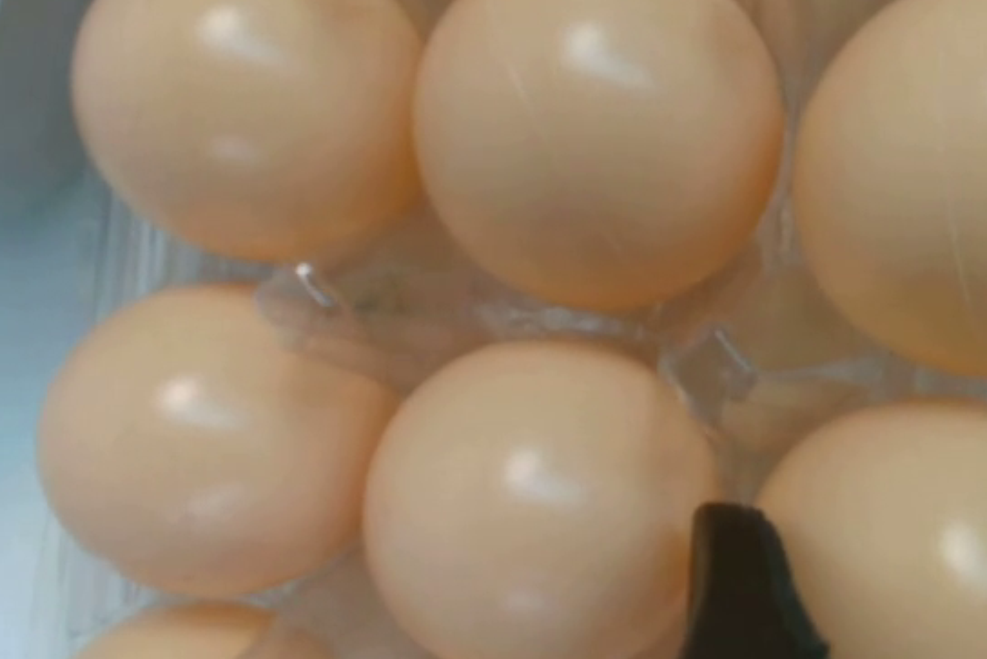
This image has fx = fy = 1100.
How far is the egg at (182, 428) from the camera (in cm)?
14.2
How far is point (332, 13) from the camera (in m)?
0.134
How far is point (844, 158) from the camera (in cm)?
11.7
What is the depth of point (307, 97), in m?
0.132
